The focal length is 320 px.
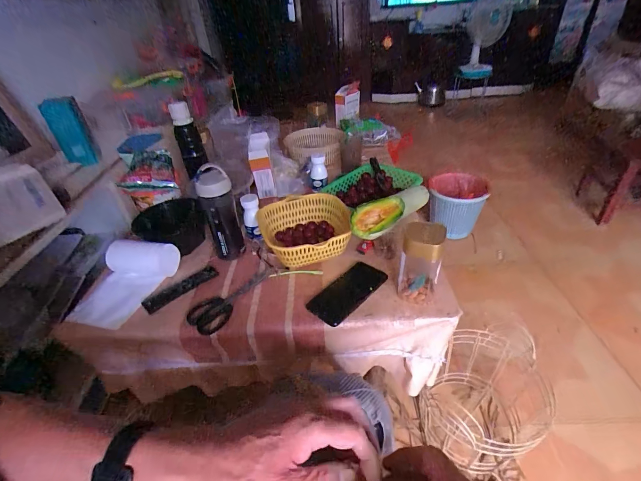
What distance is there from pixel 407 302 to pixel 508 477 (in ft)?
1.712

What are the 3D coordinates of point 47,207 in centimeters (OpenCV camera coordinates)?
(-53.1, -6.5, 63.1)

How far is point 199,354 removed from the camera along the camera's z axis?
60.0 centimetres

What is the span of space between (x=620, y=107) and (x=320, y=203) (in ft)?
6.232

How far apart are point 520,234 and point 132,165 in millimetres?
1336

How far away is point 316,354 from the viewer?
23.92 inches

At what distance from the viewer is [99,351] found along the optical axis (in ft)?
1.968

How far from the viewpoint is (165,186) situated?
28.71 inches

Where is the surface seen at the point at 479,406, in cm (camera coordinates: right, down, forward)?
(40.7, 42.5, 83.2)

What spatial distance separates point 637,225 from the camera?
129.6cm

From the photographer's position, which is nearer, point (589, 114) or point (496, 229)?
point (496, 229)

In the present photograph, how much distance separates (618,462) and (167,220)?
113.2 cm

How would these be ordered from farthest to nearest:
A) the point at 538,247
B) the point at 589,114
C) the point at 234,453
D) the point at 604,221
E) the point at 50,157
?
the point at 589,114
the point at 604,221
the point at 538,247
the point at 50,157
the point at 234,453

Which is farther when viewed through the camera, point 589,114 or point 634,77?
point 589,114

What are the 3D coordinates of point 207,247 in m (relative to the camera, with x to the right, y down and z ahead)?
(-0.248, 0.016, 0.713)

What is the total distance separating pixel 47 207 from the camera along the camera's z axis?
0.631 m

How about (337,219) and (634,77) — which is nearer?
(337,219)

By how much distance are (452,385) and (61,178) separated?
4.062 ft

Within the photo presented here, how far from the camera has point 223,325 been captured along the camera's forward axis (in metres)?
0.574

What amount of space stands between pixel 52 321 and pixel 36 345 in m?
0.055

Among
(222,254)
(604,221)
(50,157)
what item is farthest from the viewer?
(604,221)

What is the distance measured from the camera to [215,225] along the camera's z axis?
0.684 meters

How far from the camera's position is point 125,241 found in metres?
0.687
